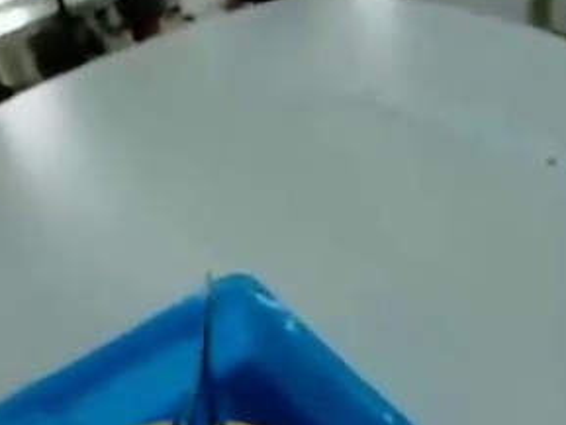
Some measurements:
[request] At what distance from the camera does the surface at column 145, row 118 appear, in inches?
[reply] 16.6
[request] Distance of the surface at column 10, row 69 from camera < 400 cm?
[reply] yep
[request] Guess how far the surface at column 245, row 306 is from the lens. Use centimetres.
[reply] 16.2
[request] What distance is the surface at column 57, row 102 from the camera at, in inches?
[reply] 19.8
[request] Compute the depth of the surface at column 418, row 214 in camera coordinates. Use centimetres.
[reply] 27.3
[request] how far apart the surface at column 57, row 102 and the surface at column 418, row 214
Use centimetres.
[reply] 48.9
